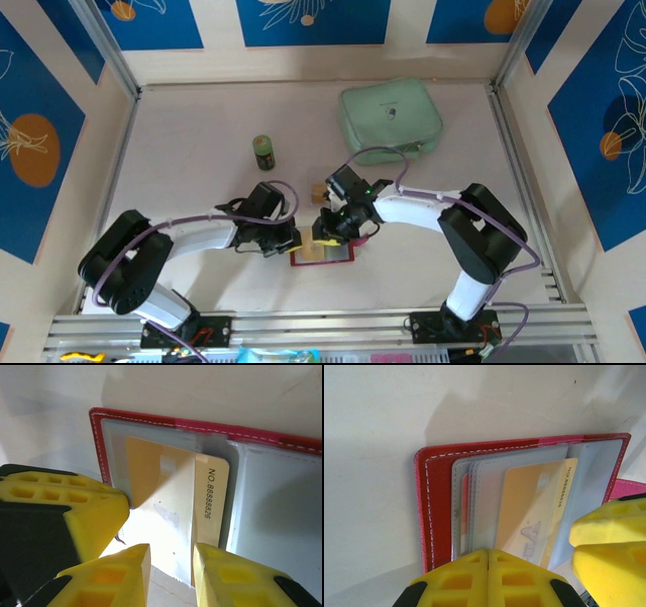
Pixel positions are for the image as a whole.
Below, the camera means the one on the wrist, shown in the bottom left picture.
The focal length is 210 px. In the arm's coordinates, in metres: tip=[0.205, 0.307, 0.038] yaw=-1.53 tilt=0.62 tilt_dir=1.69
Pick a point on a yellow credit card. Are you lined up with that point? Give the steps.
Yellow credit card: at (159, 484)
Spot straight below the gripper: (190, 532)
Offset right in the image ≈ -0.019 m
Offset up in the image ≈ 0.022 m
Image right, in the arm's axes = (cos(yaw), sin(yaw)) = (cos(-1.53), sin(-1.53)) = (0.041, -0.999)
Image up, in the arm's axes = (-sin(yaw), cos(yaw)) = (0.999, 0.041)
Move = offset right × image right + offset up × image up = -0.019 × (0.041, -0.999) + 0.022 × (0.999, 0.041) = (0.021, 0.020) m
New position = tip + move = (0.205, 0.307) + (0.021, 0.020) = (0.226, 0.327) m
Distance to move = √(0.021² + 0.020²) = 0.029 m
Lined up (within 0.02 m)? 0.029 ≥ 0.02, so no
